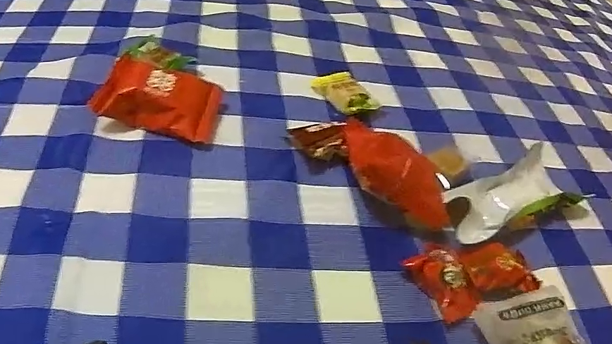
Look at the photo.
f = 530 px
**Which way would a fan aimed from the red packet near (158, 103) at the yellow-green candy near (345, 92) push the air, left or right as seen by the camera?**
right

**To list the yellow-green candy near (345, 92) ahead of the red packet near (158, 103) when naming things across the image from one edge to the other, which edge, right or left, do you begin at?**
right

